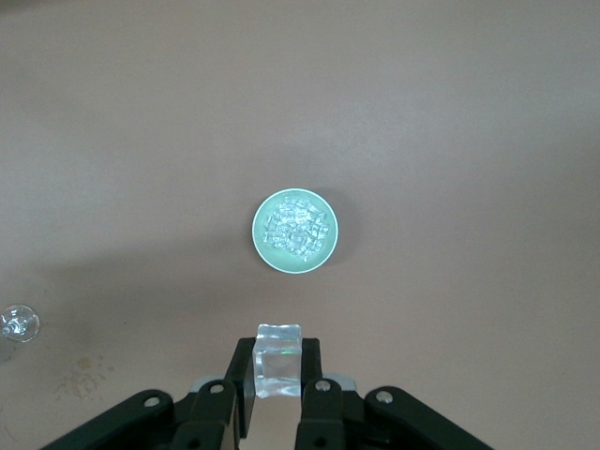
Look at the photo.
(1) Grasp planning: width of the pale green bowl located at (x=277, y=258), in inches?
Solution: 5.3in wide.
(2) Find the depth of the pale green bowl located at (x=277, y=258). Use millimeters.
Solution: Approximately 595mm.
